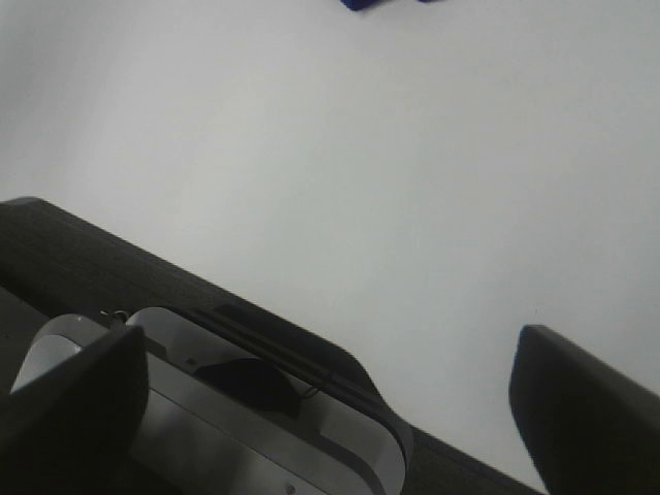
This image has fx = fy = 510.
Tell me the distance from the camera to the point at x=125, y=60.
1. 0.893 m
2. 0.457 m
2. 0.457 m
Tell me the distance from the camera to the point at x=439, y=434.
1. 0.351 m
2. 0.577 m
1. 0.351 m
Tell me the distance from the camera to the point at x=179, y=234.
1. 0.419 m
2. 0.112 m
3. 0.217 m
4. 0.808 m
1. 0.419 m
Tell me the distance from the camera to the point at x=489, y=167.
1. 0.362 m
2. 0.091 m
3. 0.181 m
1. 0.362 m
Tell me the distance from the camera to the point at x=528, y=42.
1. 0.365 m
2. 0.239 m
1. 0.365 m
